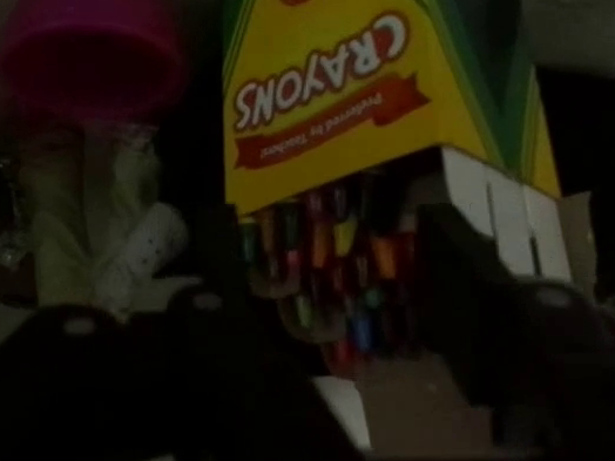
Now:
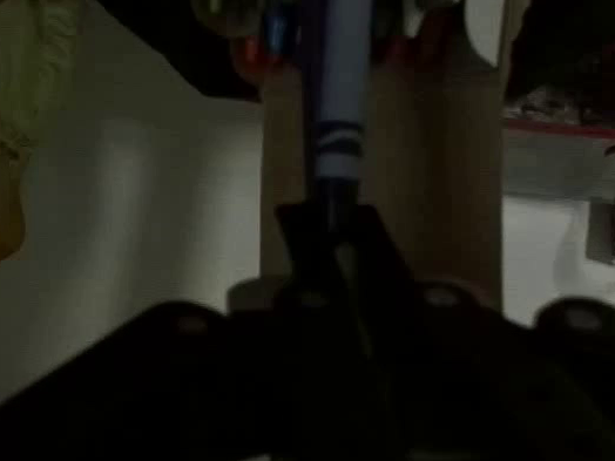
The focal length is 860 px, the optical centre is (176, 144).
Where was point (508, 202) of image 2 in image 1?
hidden
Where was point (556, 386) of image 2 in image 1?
on the gripper
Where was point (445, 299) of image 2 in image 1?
on the gripper
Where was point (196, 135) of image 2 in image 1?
hidden
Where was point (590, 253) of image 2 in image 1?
out of view
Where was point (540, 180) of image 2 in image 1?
out of view
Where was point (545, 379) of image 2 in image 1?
on the gripper
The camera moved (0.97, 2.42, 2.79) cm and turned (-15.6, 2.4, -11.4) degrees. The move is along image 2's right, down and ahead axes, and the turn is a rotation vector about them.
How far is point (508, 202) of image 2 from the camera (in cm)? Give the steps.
Same point in image 1: hidden, so can't triangulate
Estimated depth: about 73.7 cm
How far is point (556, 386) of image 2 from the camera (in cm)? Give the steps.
Same point in image 1: it moves with the camera, so can't triangulate
Estimated depth: about 9.9 cm
